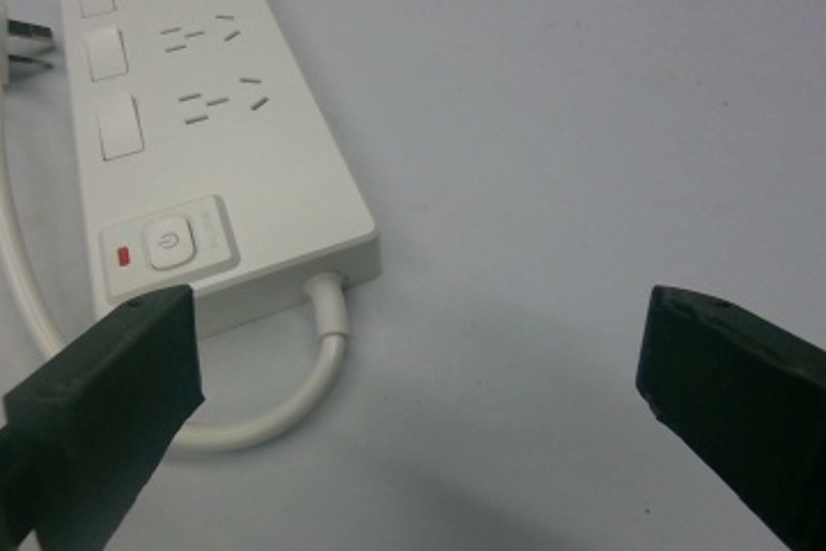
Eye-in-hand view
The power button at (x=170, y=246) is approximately 1.3 centimeters in width.
